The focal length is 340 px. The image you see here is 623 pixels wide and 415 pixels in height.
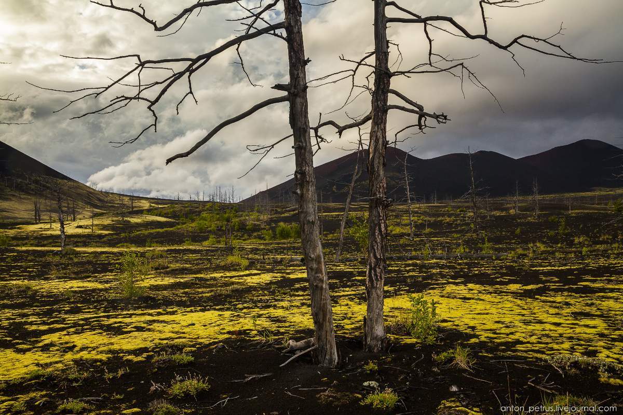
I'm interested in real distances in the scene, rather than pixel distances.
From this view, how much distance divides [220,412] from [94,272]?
761 inches

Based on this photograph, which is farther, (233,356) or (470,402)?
(233,356)

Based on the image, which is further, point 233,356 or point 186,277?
point 186,277

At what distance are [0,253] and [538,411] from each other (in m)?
39.9

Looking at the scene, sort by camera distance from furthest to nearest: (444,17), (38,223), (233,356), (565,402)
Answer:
1. (38,223)
2. (233,356)
3. (444,17)
4. (565,402)

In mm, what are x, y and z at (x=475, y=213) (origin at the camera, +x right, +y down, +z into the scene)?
(13863, 505, 28797)

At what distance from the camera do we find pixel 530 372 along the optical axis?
4.42 meters

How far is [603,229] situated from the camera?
30578mm

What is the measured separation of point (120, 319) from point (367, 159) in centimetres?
815

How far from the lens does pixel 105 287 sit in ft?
48.1

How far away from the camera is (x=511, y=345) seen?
5699 mm

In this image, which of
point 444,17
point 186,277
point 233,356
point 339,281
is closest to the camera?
point 444,17

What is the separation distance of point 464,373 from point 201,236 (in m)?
47.3

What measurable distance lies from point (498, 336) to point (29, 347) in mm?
9276

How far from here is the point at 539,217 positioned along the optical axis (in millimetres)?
47656

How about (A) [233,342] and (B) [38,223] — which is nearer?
(A) [233,342]

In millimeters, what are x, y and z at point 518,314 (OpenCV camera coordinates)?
(4834, 2486, 7930)

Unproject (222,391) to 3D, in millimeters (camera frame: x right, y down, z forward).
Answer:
(-1193, 2481, 4586)

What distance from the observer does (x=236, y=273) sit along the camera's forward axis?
18.2 metres

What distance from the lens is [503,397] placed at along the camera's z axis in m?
3.76

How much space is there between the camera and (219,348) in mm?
6441

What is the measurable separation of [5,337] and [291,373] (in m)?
7.28

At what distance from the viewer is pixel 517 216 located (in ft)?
167
